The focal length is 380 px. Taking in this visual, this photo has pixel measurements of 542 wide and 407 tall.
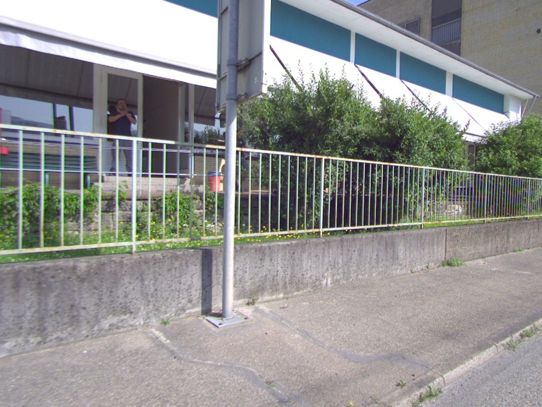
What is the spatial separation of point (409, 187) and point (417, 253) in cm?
195

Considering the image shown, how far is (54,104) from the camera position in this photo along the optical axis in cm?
1884

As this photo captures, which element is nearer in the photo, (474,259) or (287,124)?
(287,124)

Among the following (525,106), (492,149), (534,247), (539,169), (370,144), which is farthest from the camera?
(525,106)

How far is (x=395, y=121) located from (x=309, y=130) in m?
1.86

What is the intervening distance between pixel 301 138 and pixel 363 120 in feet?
6.39

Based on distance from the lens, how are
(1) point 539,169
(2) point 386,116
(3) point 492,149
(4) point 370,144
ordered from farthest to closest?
(3) point 492,149, (1) point 539,169, (2) point 386,116, (4) point 370,144

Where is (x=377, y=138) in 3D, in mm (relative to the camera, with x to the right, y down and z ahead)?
(2167, -1275, 7556)

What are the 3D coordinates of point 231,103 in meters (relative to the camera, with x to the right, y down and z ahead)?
(-0.39, -0.98, 3.92)

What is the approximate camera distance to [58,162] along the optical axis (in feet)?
28.4

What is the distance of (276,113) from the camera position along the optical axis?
7.03 meters

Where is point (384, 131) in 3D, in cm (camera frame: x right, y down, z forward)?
(235, -142, 763)

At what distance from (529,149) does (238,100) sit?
13.6 meters

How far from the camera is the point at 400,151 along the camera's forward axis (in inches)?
298

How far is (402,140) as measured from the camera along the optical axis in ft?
24.4

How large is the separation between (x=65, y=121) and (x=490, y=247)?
15.0m

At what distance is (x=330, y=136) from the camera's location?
7.08 m

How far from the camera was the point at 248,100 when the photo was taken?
401 cm

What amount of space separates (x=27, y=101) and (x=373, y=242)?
18.5 m

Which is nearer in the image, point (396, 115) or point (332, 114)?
point (332, 114)

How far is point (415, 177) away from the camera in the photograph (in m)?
6.53

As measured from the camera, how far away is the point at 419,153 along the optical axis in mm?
7760
